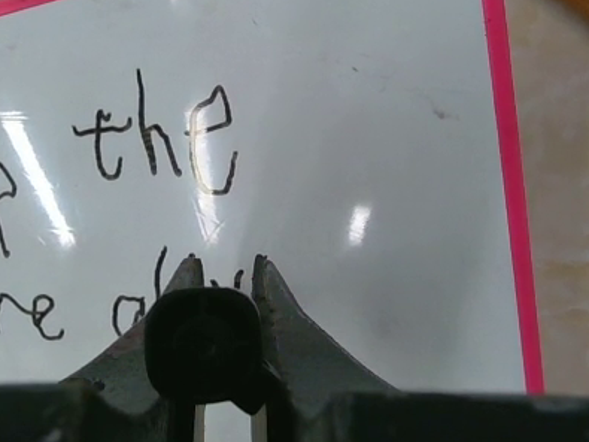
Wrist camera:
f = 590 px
camera-to-spot at pixel x=117, y=44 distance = 19.8 cm
the spot at pixel x=54, y=287 camera distance = 24.0 cm
depth of the spot at pixel x=130, y=103 = 20.4 cm
the spot at pixel x=84, y=356 → the spot at pixel x=178, y=260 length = 7.1 cm
